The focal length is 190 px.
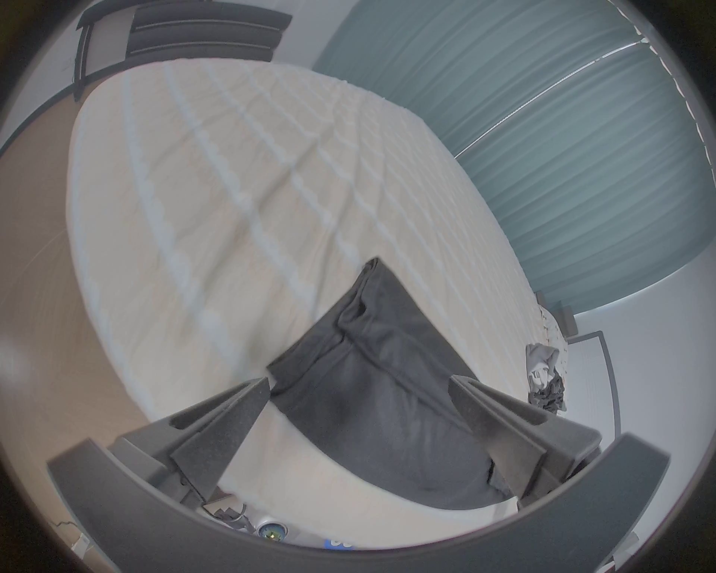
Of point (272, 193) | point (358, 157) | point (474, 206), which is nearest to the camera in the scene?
point (272, 193)

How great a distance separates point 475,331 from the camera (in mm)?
327

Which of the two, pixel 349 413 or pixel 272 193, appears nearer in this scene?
pixel 349 413

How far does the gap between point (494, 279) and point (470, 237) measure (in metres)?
0.15

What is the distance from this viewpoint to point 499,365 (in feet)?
1.16

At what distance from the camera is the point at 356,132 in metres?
0.33

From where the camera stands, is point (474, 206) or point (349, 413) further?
point (474, 206)

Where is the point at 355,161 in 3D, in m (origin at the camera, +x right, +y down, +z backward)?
(-0.003, -0.202, -0.279)

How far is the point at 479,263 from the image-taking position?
465mm

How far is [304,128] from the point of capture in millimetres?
242

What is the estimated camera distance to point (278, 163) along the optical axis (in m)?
0.19

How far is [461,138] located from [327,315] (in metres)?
1.64

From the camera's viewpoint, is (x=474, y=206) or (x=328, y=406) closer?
(x=328, y=406)

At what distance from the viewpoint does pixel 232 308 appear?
0.413ft

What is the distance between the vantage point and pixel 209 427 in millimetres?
45

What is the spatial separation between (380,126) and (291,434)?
0.64m

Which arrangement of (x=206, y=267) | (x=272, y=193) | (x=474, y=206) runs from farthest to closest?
1. (x=474, y=206)
2. (x=272, y=193)
3. (x=206, y=267)

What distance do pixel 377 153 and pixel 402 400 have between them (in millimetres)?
420

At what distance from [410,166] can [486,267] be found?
0.35 metres

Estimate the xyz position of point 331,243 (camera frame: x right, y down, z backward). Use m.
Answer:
(-0.027, -0.045, -0.200)

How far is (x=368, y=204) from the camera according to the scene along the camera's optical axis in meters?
0.26

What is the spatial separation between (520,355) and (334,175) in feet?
2.30

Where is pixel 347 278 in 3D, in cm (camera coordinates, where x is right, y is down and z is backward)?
(-1.0, -0.8, -19.7)
